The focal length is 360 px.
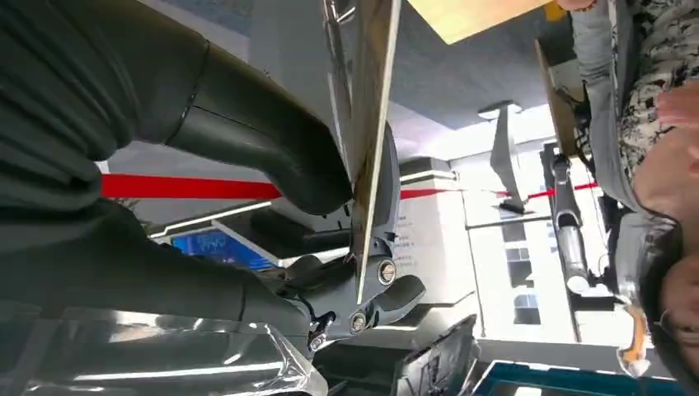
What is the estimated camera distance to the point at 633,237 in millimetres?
1375

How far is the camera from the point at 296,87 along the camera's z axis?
1.040 metres
